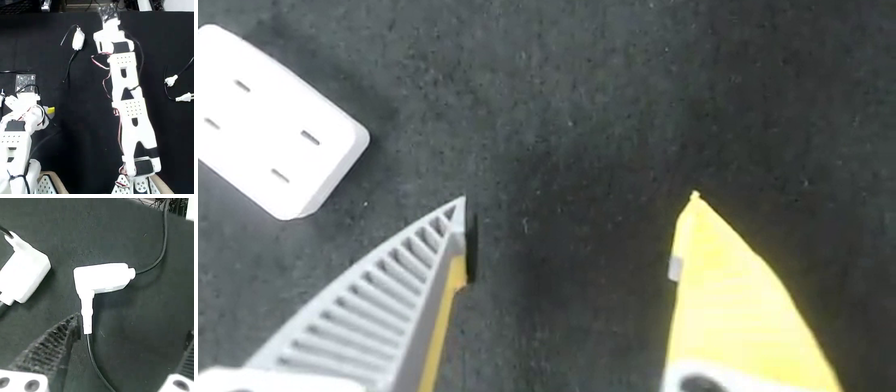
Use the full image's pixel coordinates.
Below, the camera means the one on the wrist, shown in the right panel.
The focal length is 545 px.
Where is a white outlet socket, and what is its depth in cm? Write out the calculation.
Position in the image: (254, 137)
Edges: (209, 167), (285, 67)
Size in pixels = √((285 − 209)² + (167 − 67)²) = 126 px
Actual size ≈ 3.1 cm
Distance = focal length × actual size ÷ size in pixels = 545 × 3.1 ÷ 126 = 13.4 cm
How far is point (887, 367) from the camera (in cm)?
15.1
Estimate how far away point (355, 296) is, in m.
0.095
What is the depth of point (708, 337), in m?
0.082
